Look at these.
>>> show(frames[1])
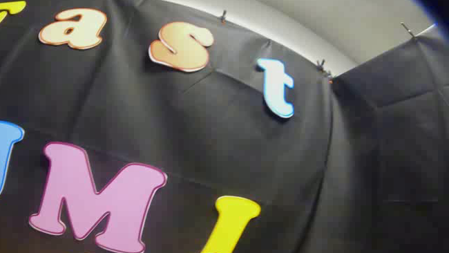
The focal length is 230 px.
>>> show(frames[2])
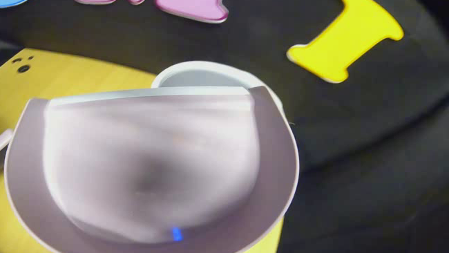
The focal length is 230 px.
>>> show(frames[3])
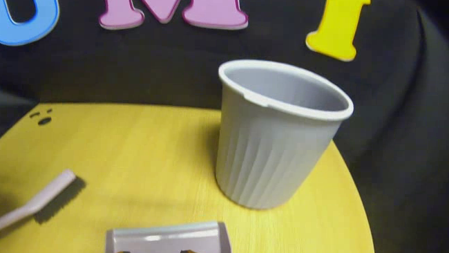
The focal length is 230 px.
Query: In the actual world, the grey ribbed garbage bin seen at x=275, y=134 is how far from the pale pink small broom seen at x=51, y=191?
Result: 419 mm
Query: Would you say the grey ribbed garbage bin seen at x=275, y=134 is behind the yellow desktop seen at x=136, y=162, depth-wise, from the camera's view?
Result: No
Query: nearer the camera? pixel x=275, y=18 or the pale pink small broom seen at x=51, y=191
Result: The pale pink small broom seen at x=51, y=191
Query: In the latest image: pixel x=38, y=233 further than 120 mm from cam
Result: Yes
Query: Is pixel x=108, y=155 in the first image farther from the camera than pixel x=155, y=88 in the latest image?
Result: No
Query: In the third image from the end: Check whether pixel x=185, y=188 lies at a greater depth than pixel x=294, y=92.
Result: No
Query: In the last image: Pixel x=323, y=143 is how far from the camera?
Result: 324 mm
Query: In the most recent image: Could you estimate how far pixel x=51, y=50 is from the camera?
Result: 501 mm
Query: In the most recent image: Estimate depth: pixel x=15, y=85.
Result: 558 mm
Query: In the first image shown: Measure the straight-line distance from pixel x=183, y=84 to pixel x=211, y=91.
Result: 90 mm
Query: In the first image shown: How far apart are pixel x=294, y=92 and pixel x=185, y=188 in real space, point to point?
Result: 599 mm
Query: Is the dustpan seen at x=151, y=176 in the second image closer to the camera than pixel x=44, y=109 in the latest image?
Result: Yes
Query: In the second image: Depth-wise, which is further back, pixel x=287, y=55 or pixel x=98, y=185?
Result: Pixel x=287, y=55
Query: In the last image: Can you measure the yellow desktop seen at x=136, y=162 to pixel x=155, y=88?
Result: 301 mm
